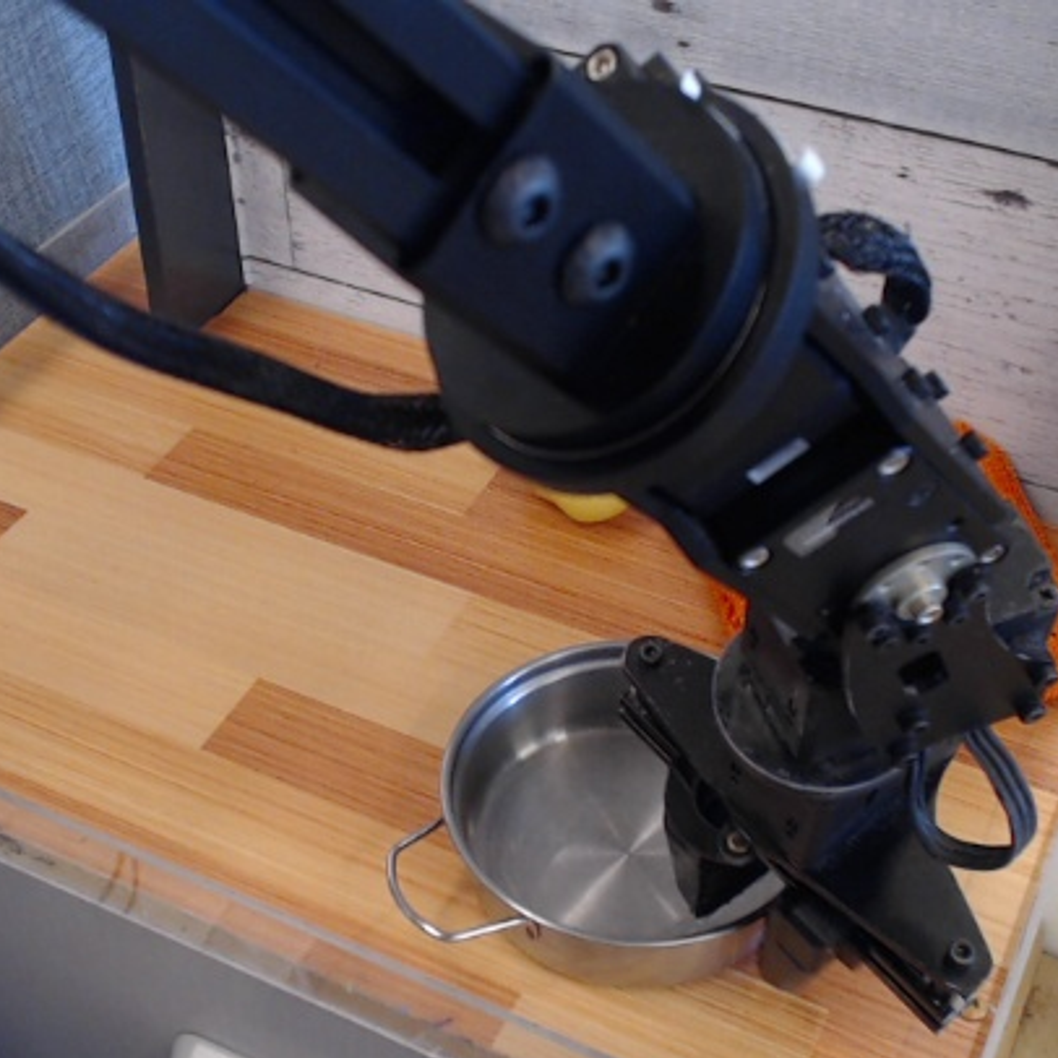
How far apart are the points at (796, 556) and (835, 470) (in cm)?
1.3
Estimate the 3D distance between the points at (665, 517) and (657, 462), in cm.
3.6
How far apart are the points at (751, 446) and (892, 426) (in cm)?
1.8
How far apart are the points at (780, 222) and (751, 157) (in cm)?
1.0
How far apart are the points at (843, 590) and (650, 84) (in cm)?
7.5
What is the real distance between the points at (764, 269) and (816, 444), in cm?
4.1
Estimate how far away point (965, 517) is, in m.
0.224
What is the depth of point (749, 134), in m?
0.178
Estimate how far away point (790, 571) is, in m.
0.219
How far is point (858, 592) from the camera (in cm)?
22.9
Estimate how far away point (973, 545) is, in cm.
23.0
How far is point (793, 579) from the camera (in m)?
0.221
